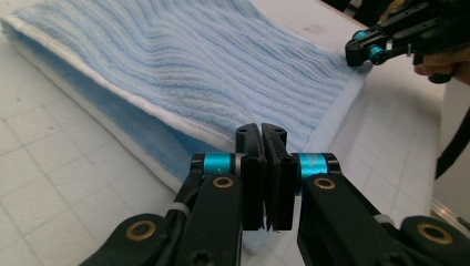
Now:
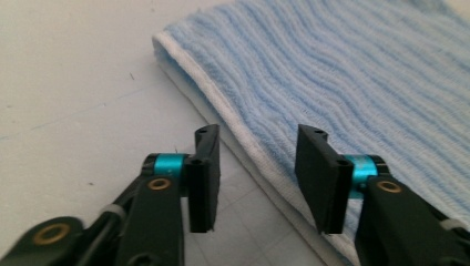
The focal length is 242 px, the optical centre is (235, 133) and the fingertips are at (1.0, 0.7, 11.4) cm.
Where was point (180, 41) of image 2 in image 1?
[26, 20]
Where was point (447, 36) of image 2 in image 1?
[254, 29]
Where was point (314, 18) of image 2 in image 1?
[153, 13]
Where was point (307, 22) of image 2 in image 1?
[147, 15]
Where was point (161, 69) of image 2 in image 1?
[16, 52]
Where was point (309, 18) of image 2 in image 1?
[149, 12]
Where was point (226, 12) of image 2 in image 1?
[71, 1]
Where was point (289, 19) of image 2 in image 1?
[132, 8]
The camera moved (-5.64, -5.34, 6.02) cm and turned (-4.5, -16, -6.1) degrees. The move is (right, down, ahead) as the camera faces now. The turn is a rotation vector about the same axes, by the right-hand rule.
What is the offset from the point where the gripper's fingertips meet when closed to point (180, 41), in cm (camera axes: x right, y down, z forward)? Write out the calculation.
In image 1: (26, 20)
Lens distortion: small
Corrected for the turn = (26, 20) rotated by (4.5, 16, 6.1) degrees = (129, 1)
Disparity in x = 129 - 180 = -51 px
Pixels from centre = 129 - 235 = -106 px
Depth = (focal length · move right - pixels from centre · move ahead) / disparity = (242 · (-5.64) - (-106) · 6.02) / (-51) = (-1364.88 - (-638.12)) / (-51) = -726.76 / (-51) = 14.3 cm
Right of the camera = (x - centre x) · depth / focal length = (180 - 235) · 14.3 / 242 = -3.2 cm
Down from the camera = (y - centre y) · depth / focal length = (41 - 133) · 14.3 / 242 = -5.4 cm
From the fingertips = (right, down, depth) - fingertips = (-3.2, -5.4, 14.3) - (1.0, 0.7, 11.4) = (-4.2, -6.1, 2.9) cm
Would the fingertips close on that exact spot? no
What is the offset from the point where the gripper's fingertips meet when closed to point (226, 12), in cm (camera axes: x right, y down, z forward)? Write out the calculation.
In image 1: (71, 1)
Lens distortion: small
Corrected for the turn = (71, 1) rotated by (4.5, 16, 6.1) degrees = (165, -18)
Disparity in x = 165 - 226 = -61 px
Pixels from centre = 165 - 235 = -70 px
Depth = (focal length · move right - pixels from centre · move ahead) / disparity = (242 · (-5.64) - (-70) · 6.02) / (-61) = (-1364.88 - (-421.4)) / (-61) = -943.48 / (-61) = 15.5 cm
Right of the camera = (x - centre x) · depth / focal length = (226 - 235) · 15.5 / 242 = -0.6 cm
Down from the camera = (y - centre y) · depth / focal length = (12 - 133) · 15.5 / 242 = -7.8 cm
From the fingertips = (right, down, depth) - fingertips = (-0.6, -7.8, 15.5) - (1.0, 0.7, 11.4) = (-1.6, -8.5, 4.1) cm
Would the fingertips close on that exact spot? no
